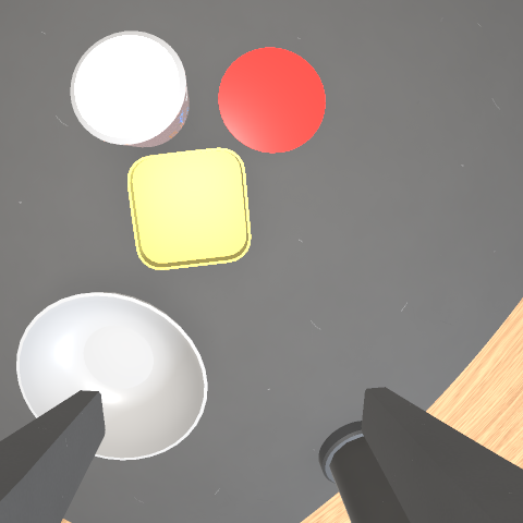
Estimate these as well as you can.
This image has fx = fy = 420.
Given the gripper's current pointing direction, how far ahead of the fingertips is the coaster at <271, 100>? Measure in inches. Approximately 8.8in.
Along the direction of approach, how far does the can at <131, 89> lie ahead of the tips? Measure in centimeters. 11.2cm.
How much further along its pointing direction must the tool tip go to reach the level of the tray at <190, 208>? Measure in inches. 9.2in.
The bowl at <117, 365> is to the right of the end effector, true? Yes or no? No.
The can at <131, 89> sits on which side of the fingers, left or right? Left, as far as I can tell.
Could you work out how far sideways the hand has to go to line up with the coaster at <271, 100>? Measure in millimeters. Around 35mm to the right.
